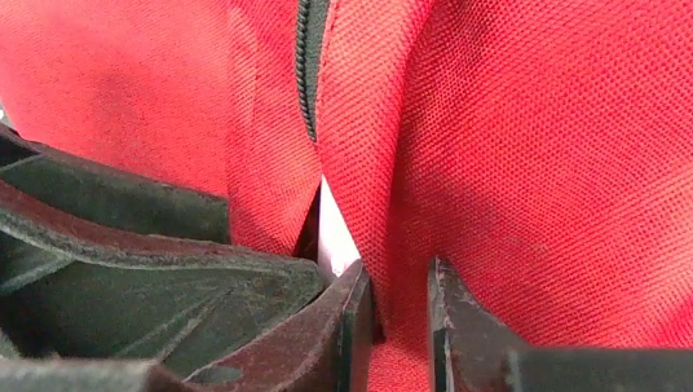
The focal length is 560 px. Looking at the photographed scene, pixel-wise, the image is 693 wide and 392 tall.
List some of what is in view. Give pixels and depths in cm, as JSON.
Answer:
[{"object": "zipper", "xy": [313, 5], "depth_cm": 13.0}]

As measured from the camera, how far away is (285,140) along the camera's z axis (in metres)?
0.166

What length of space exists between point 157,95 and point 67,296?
0.111 m

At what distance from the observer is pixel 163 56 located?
222 millimetres

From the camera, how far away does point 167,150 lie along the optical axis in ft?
0.757

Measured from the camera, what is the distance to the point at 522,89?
0.410ft

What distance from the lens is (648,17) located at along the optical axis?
10.8 cm

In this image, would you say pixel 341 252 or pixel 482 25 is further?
pixel 341 252

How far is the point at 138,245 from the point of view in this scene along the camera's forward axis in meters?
0.141

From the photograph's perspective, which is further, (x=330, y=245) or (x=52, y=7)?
(x=52, y=7)

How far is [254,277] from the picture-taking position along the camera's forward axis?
0.165m

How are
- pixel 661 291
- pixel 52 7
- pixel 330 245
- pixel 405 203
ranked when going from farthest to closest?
pixel 52 7 > pixel 330 245 > pixel 405 203 > pixel 661 291

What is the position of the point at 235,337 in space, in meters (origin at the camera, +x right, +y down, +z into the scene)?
(-0.031, 0.041, 0.166)

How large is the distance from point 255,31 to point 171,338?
0.279ft

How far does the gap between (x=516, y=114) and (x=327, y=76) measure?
45mm

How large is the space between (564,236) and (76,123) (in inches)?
8.08

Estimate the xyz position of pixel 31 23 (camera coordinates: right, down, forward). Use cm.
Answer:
(-12.6, -7.0, 24.8)

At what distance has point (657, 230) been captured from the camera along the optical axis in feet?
0.395
